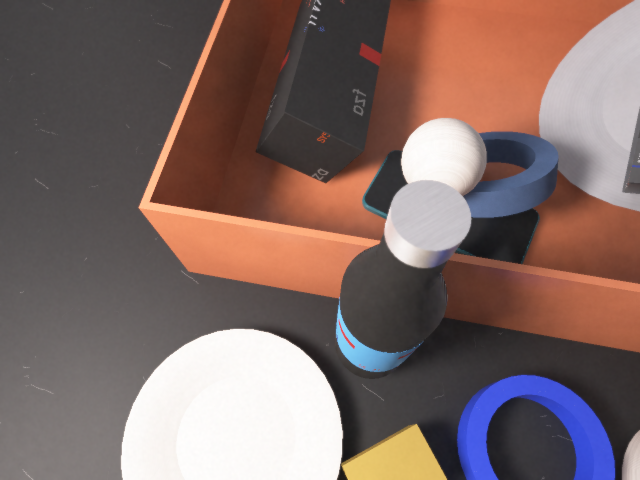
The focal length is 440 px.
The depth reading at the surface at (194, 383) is 353 mm.
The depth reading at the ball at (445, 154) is 303 mm.
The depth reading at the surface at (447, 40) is 518 mm.
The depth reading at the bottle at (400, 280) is 191 mm.
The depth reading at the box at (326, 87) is 379 mm.
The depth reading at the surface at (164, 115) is 477 mm.
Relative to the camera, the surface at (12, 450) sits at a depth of 341 mm.
